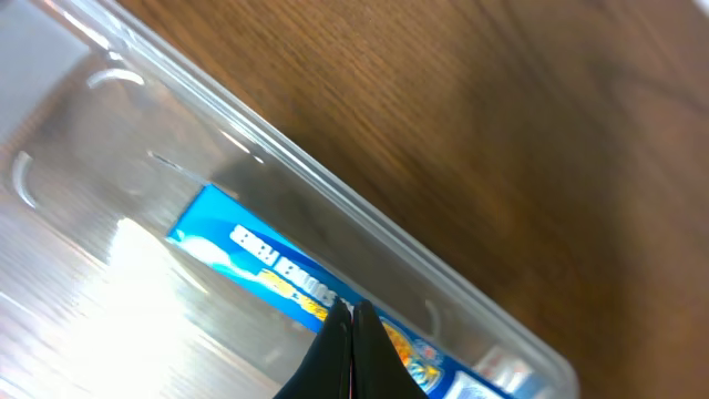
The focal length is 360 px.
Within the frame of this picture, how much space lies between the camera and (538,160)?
270 mm

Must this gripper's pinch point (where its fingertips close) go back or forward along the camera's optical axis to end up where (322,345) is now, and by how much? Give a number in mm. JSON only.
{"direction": "back", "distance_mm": 22}

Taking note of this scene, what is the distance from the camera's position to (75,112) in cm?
21.9

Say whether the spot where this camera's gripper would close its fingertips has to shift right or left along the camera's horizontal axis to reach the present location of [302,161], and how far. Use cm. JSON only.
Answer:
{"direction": "left", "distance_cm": 3.2}

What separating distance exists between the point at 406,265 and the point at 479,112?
0.123 metres

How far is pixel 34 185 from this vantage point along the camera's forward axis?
21.5 cm

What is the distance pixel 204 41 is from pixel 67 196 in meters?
0.129

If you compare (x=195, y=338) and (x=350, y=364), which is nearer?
(x=350, y=364)

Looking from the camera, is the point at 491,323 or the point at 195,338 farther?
the point at 491,323

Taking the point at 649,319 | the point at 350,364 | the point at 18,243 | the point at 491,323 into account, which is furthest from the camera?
the point at 649,319

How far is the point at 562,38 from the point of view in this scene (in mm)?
275

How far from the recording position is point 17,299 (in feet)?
0.700

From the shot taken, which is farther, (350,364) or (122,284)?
(122,284)

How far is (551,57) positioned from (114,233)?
0.331 m

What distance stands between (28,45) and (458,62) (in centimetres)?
27.6

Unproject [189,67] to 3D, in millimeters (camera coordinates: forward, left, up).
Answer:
(230, 104, 84)

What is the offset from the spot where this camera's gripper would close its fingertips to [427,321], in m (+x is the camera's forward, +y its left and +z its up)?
(0.160, -0.054, -0.053)

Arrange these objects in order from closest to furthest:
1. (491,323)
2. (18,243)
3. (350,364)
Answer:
(350,364) → (18,243) → (491,323)

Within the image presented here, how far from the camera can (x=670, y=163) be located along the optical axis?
290 millimetres

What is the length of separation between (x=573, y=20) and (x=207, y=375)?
0.369 metres

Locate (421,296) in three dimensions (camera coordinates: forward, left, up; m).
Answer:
(0.254, -0.050, -0.070)

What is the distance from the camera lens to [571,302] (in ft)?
0.898

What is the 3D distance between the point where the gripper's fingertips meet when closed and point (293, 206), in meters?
0.153

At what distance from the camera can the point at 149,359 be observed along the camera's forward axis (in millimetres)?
225

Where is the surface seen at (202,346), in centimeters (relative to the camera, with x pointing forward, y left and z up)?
(23.0, 9.6, -9.6)

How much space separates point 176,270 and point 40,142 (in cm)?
11.2

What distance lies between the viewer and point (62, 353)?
0.217 metres
